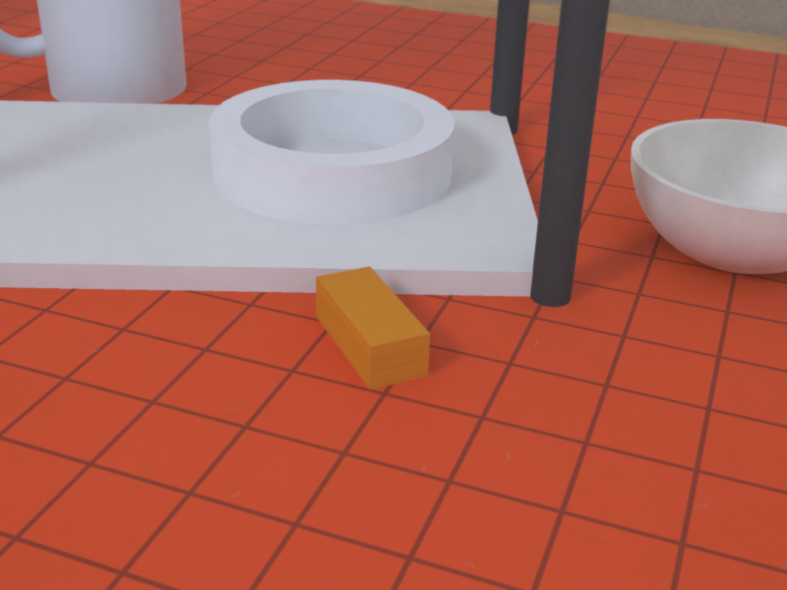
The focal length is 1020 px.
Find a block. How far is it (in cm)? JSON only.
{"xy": [372, 327], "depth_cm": 31.8}
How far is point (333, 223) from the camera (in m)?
0.39
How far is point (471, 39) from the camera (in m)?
0.65
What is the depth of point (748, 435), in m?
0.30
